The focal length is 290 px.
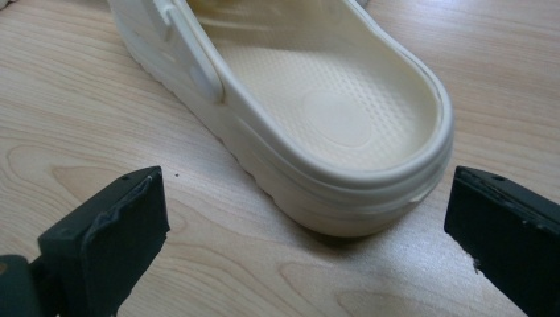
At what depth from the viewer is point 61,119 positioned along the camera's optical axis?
0.658 ft

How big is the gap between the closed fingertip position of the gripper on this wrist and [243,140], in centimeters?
3.5

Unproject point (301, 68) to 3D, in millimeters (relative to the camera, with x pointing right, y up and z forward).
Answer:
(12, 50, 158)

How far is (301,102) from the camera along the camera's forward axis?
14.5 cm

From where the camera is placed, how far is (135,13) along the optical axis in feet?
0.536

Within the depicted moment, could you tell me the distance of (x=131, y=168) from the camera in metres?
0.173

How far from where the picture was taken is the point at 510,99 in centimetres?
17.0

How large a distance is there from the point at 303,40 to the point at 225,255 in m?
0.127

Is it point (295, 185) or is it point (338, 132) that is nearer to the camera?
point (295, 185)

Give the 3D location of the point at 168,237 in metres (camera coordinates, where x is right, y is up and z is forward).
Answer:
(-0.058, -0.041, 0.149)

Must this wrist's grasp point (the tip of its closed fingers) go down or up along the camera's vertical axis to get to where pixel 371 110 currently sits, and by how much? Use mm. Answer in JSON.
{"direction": "up", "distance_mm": 29}

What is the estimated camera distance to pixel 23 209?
167 millimetres

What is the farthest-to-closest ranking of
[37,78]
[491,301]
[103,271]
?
1. [37,78]
2. [491,301]
3. [103,271]

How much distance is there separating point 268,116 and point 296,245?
66 mm

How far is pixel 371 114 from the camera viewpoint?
0.134 m

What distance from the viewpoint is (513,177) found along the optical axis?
0.146m

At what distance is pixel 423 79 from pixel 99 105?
20.7cm

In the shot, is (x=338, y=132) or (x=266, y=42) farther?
(x=266, y=42)

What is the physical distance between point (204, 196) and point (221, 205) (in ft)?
0.039

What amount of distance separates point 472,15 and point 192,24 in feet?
0.678

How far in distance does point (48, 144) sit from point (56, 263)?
0.589 feet

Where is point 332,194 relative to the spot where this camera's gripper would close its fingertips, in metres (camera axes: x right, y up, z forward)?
(0.010, -0.007, -0.009)

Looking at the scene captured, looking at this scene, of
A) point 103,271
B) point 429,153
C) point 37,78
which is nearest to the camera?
point 103,271

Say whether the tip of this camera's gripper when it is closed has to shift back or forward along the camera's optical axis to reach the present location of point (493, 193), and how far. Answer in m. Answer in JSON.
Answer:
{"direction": "back", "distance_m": 0.039}

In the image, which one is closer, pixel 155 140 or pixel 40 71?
pixel 155 140

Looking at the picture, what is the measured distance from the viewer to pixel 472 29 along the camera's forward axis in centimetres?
20.2

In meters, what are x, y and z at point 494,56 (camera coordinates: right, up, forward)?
(0.142, 0.067, 0.188)
